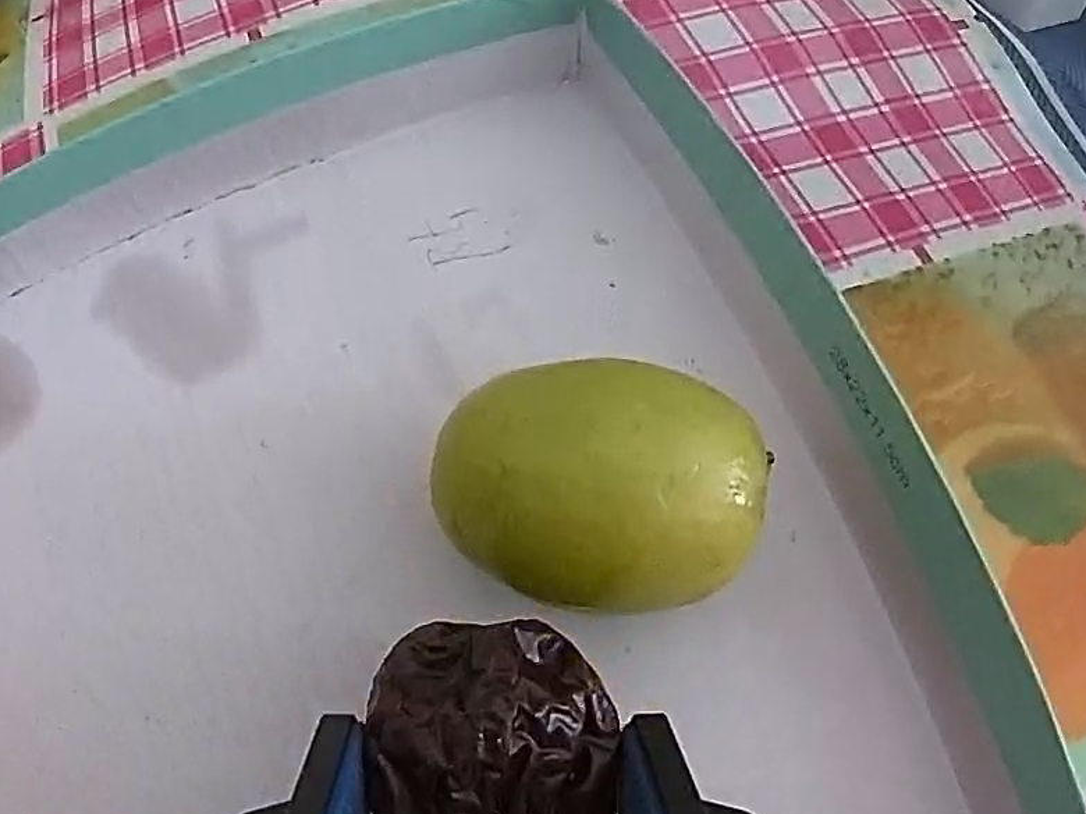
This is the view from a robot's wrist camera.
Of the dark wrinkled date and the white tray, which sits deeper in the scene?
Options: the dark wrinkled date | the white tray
the white tray
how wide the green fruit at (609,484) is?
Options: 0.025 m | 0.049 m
0.049 m
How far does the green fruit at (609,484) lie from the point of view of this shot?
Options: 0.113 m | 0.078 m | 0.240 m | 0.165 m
0.113 m
